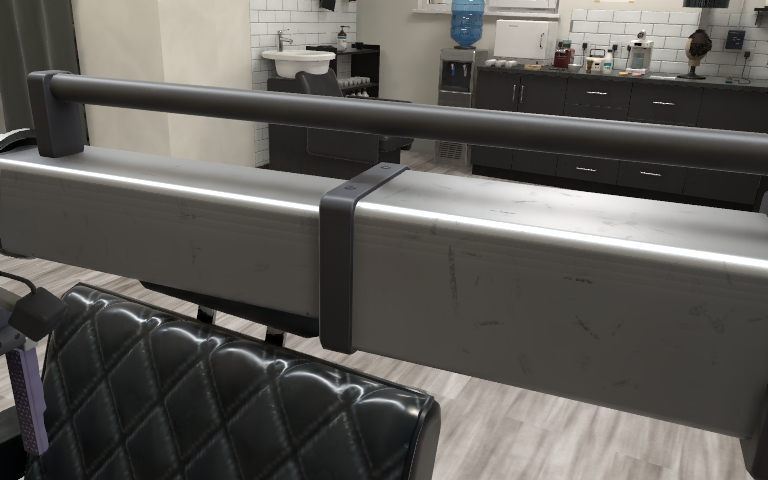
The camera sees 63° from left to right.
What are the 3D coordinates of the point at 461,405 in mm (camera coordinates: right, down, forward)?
(266, 568, 2153)

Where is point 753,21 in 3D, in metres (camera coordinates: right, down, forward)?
(2.611, -1.544, 4.434)

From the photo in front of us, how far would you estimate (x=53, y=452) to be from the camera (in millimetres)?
743

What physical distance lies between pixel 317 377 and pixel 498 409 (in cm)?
165.9

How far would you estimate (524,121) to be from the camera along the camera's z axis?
0.25 metres

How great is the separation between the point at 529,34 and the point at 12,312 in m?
4.95

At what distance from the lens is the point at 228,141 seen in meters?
4.65

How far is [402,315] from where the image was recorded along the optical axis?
26.2 cm

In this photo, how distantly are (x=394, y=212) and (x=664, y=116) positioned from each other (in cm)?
462.2

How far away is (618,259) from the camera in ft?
0.73

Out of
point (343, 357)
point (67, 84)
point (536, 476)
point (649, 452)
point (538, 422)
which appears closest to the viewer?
point (67, 84)

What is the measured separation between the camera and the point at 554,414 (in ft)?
6.96

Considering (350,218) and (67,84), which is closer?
(350,218)

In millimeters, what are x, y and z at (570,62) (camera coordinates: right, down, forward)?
(1433, -1364, 4821)

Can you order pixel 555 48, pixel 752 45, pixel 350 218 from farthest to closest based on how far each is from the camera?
pixel 555 48 → pixel 752 45 → pixel 350 218

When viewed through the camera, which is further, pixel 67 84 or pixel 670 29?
pixel 670 29

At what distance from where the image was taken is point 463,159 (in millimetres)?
5381

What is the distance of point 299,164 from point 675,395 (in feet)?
15.60

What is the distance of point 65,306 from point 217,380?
253 millimetres

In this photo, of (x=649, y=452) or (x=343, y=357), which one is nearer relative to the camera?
(x=649, y=452)

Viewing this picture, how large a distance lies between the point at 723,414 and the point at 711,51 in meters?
5.15

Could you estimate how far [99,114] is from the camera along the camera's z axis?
439.1 centimetres

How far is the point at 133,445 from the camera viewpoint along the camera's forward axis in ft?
2.26
